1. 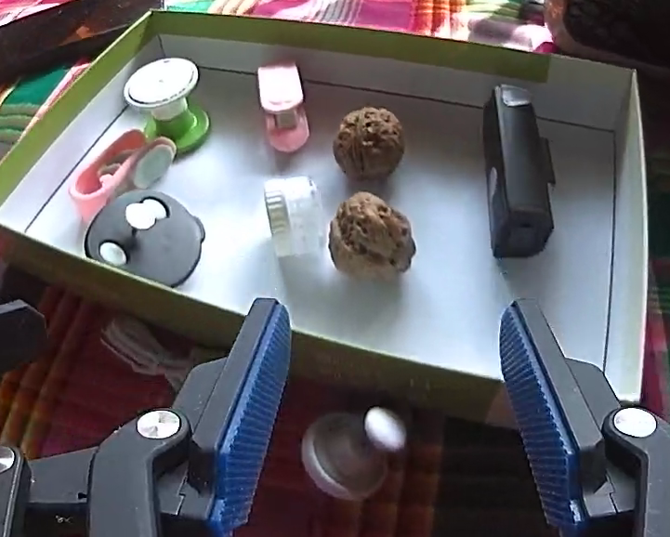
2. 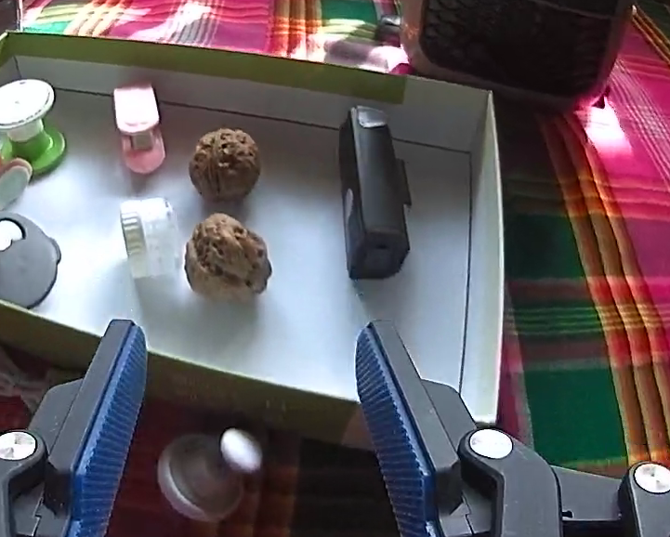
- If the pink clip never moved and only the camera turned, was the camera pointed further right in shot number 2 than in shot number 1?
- yes
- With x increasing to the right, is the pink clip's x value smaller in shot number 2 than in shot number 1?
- yes
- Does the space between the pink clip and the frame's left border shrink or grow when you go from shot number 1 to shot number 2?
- shrink
